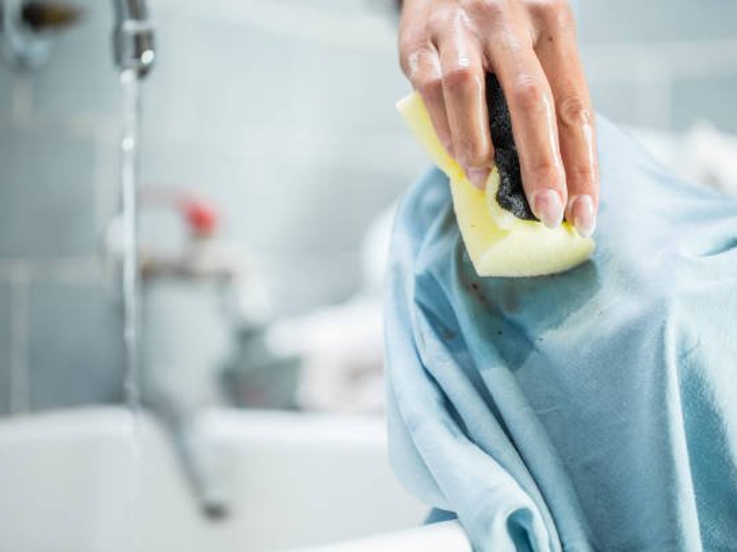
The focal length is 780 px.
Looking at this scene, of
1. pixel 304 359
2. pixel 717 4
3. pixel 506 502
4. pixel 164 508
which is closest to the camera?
pixel 506 502

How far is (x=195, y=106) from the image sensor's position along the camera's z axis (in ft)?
3.60

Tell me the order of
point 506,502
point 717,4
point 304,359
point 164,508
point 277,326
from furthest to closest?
point 717,4
point 277,326
point 304,359
point 164,508
point 506,502

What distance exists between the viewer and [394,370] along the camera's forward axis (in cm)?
41

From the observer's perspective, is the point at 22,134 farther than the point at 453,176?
Yes

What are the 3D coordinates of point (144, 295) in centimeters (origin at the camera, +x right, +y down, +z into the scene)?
(-27, 2, 93)

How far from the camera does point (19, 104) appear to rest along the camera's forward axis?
0.89m

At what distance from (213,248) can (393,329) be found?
0.57 metres

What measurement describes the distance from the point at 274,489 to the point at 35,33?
57 cm

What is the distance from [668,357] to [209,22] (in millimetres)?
928

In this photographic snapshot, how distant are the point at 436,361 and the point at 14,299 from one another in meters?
0.68

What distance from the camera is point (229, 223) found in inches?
45.6

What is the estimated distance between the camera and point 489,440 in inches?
14.9

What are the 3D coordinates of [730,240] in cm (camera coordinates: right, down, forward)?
(20, -2, 42)

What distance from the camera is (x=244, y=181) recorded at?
1174 mm

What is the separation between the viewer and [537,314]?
15.7 inches

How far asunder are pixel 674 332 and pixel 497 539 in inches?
4.9

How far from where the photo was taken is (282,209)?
1.24 m

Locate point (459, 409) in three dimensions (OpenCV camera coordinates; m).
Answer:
(0.05, 0.07, 0.39)

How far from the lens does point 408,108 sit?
41 centimetres

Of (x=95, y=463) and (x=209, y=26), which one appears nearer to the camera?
(x=95, y=463)

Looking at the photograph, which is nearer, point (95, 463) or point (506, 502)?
point (506, 502)

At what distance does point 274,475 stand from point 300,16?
753mm
